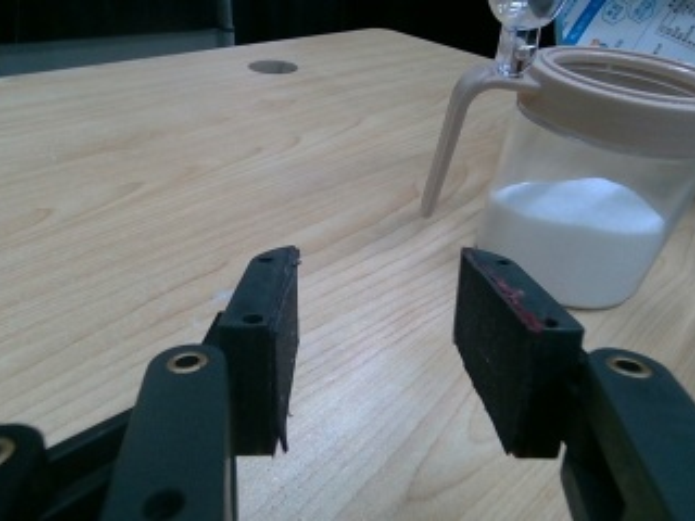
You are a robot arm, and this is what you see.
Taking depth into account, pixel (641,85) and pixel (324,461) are 202 millimetres apart.
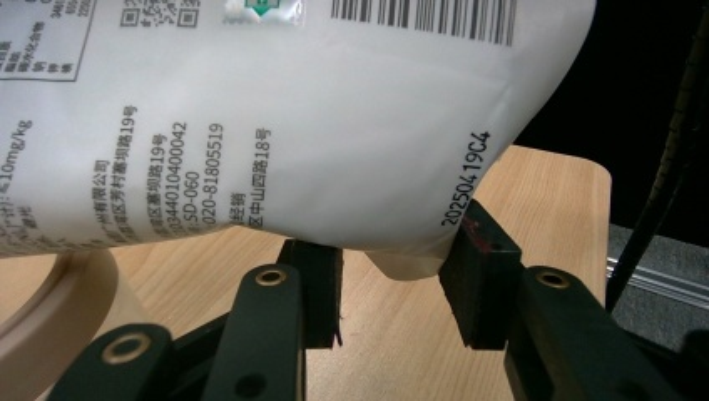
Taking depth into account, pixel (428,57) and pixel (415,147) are 15 millimetres apart.
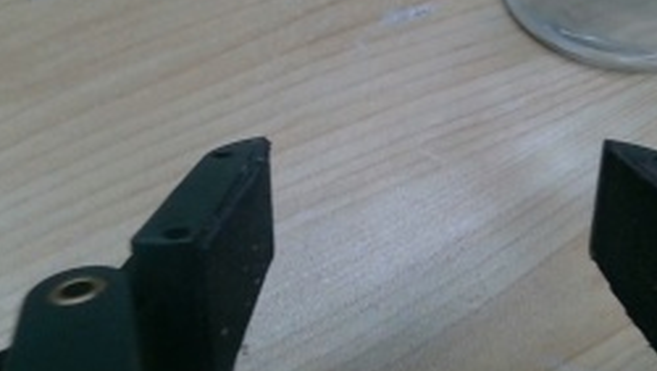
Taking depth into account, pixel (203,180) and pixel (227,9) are 130 millimetres apart.
